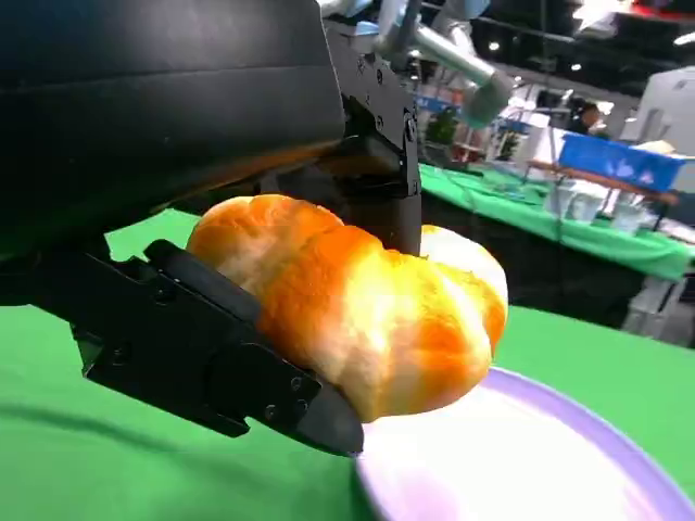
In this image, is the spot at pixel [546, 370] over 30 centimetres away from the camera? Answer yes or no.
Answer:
Yes
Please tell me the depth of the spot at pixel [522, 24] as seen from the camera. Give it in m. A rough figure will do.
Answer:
4.75 metres
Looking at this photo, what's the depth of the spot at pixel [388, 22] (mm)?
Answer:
1481 millimetres
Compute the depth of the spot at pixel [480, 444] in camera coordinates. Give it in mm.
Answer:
277 millimetres
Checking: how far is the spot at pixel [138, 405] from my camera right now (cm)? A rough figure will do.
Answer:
25 centimetres
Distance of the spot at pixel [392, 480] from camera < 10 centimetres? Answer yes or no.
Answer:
No
